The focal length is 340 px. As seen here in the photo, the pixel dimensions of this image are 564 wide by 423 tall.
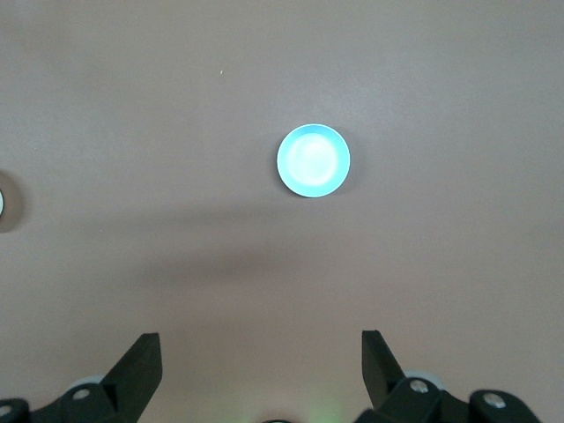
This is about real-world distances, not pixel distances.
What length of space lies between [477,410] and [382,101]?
56.0cm

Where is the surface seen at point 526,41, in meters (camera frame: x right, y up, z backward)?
(0.402, 0.284, -0.561)

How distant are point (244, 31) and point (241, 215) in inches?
12.39

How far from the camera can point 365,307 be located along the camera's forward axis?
0.647 m

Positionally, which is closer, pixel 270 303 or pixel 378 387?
pixel 378 387

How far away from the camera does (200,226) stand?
24.74 inches

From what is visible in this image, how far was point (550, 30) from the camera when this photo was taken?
55.7cm

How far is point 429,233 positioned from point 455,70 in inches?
11.22

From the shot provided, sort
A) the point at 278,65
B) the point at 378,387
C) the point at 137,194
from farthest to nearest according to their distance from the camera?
the point at 137,194, the point at 278,65, the point at 378,387

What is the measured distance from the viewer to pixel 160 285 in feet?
2.134

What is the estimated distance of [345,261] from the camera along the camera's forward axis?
2.076ft

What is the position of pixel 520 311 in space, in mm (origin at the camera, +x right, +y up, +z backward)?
(448, -187, -641)

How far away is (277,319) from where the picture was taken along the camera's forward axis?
2.151ft

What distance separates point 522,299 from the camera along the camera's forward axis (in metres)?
0.636

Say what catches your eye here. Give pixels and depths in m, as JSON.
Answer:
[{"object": "blue bowl", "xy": [313, 160], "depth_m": 0.591}]

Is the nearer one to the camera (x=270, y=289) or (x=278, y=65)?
(x=278, y=65)

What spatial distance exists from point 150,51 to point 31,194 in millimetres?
344

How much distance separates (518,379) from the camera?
665mm
